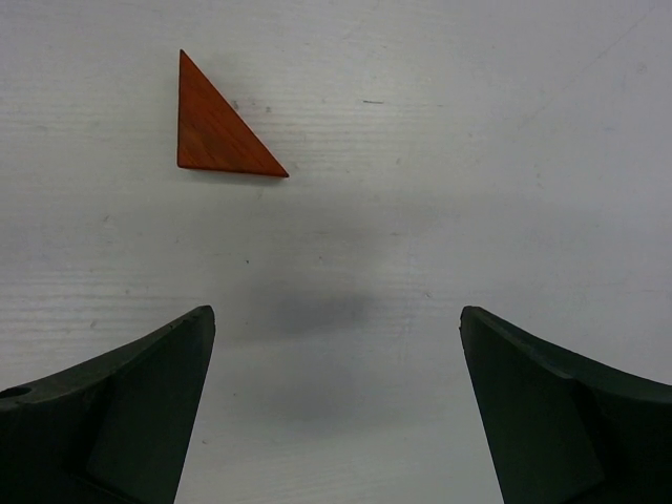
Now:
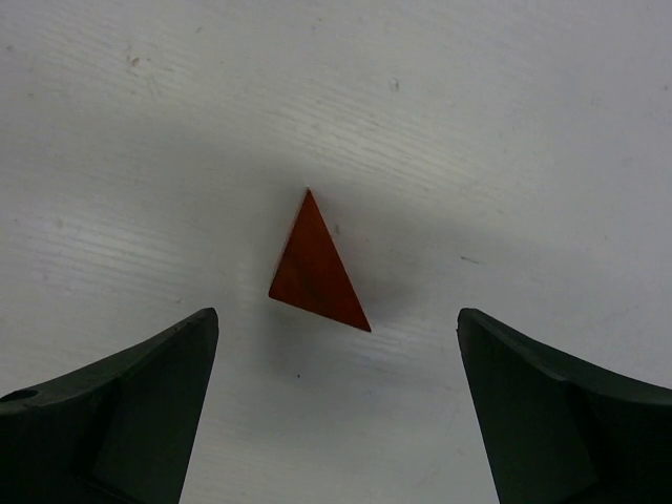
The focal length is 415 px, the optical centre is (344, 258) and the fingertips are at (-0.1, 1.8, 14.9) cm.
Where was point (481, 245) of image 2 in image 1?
[378, 83]
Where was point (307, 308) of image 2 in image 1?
[218, 168]
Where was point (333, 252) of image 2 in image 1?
[228, 108]
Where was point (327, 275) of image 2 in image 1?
[228, 131]
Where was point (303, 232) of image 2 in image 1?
[191, 93]
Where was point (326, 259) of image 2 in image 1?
[223, 117]
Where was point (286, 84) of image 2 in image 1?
out of view
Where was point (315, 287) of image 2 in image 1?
[221, 146]
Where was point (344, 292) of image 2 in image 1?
[252, 145]
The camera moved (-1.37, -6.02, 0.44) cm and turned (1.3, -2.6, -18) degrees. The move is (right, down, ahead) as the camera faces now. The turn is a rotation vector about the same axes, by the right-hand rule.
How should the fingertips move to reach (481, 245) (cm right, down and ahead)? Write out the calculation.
Same point in image 1: (378, 83)
Lens distortion: small
Corrected for the turn = (378, 83) rotated by (-1.3, 2.6, 18) degrees = (447, 114)
Parallax in y = 114 − 245 = -131 px
Pixels from centre = 114 − 258 = -144 px
Depth = (focal length × move down − pixels from centre × move ahead) ÷ parallax = (415 × (-6.02) − (-144) × 0.44) ÷ (-131) = (-2498.3 − (-63.36)) ÷ (-131) = -2434.94 ÷ (-131) = 18.6 cm
Right of the camera = (x − centre x) × depth ÷ focal length = (481 − 344) × 18.6 ÷ 415 = 6.1 cm
Down from the camera = (y − centre y) × depth ÷ focal length = (245 − 258) × 18.6 ÷ 415 = -0.6 cm
From the fingertips = (right, down, depth) − fingertips = (6.1, -0.6, 18.6) − (-0.1, 1.8, 14.9) = (6.2, -2.4, 3.7) cm
If I closed now, would that point be between the fingertips? no
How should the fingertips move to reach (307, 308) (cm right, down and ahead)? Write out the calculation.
Same point in image 1: (218, 168)
Lens distortion: small
Corrected for the turn = (218, 168) rotated by (-1.3, 2.6, 18) degrees = (270, 148)
Parallax in y = 148 − 308 = -160 px
Pixels from centre = 148 − 258 = -110 px
Depth = (focal length × move down − pixels from centre × move ahead) ÷ parallax = (415 × (-6.02) − (-110) × 0.44) ÷ (-160) = (-2498.3 − (-48.4)) ÷ (-160) = -2449.9 ÷ (-160) = 15.3 cm
Right of the camera = (x − centre x) × depth ÷ focal length = (307 − 344) × 15.3 ÷ 415 = -1.4 cm
Down from the camera = (y − centre y) × depth ÷ focal length = (308 − 258) × 15.3 ÷ 415 = 1.8 cm
From the fingertips = (right, down, depth) − fingertips = (-1.4, 1.8, 15.3) − (-0.1, 1.8, 14.9) = (-1.3, 0.0, 0.4) cm
If I closed now, would that point be between the fingertips? yes
